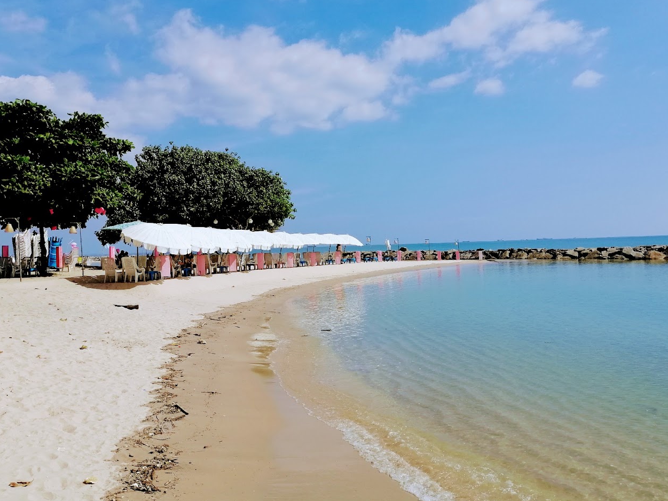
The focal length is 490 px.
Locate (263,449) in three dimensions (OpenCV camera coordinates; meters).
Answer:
(-0.76, 2.17, 5.45)

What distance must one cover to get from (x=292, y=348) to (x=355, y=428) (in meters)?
5.18

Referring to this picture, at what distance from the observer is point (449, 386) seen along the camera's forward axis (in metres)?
8.04

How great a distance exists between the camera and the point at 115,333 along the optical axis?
1074 centimetres

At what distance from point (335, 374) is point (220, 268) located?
2392cm

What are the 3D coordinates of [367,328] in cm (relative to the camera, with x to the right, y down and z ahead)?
(97, 225, 1411)

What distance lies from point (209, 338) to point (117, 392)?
4842 mm

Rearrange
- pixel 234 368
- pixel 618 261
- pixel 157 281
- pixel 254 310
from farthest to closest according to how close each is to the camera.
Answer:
pixel 618 261 → pixel 157 281 → pixel 254 310 → pixel 234 368

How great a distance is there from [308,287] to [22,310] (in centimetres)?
1618

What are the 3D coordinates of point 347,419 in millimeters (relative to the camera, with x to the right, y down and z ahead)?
(196, 2262, 6637)

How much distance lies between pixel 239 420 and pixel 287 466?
1485mm

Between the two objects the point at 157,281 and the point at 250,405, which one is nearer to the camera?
the point at 250,405

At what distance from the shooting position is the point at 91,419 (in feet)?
18.7

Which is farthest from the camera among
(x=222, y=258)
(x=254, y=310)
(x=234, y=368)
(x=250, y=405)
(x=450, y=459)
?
(x=222, y=258)

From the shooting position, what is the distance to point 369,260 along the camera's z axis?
56.2 m

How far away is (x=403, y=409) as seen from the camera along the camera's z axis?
22.9ft

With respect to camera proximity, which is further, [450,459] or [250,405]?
[250,405]

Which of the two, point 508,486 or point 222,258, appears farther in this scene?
point 222,258

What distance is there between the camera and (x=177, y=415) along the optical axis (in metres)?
6.22

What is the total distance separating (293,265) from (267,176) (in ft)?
39.0

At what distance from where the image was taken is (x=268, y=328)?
13.7 meters

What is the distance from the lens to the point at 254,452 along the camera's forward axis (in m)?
5.35

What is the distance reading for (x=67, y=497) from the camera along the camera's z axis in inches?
154
